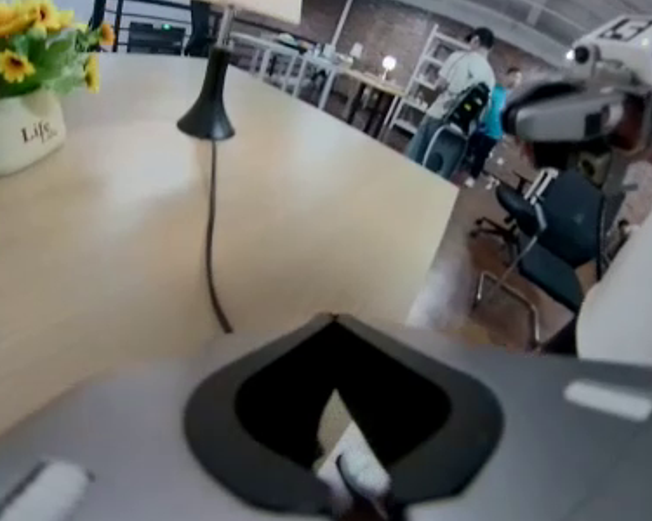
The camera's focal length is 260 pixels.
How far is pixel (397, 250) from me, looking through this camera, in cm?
33.1 cm
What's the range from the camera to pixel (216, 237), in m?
0.236 m
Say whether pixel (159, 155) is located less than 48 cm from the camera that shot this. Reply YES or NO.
YES
